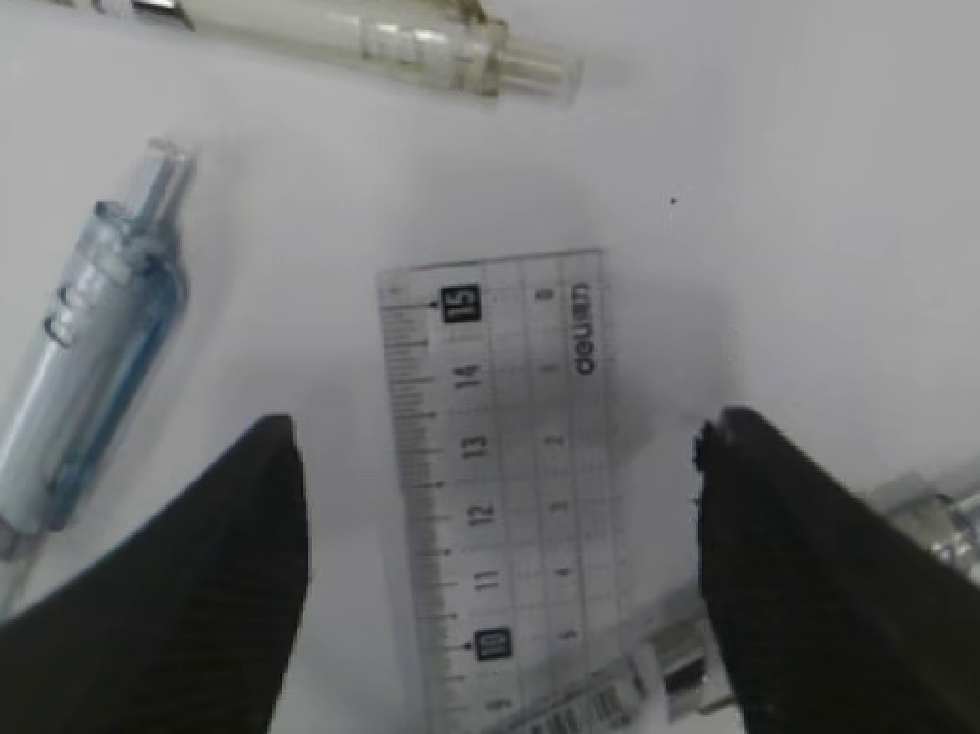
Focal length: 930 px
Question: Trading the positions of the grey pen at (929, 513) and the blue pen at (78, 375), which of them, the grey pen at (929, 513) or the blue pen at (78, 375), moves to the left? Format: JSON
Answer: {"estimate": "the grey pen"}

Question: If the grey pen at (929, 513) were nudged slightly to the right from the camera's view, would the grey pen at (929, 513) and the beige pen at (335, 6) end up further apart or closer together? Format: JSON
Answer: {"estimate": "further apart"}

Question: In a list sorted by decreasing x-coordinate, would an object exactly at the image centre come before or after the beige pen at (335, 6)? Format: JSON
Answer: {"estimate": "before"}

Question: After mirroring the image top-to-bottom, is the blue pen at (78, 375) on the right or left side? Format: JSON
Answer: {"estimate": "left"}

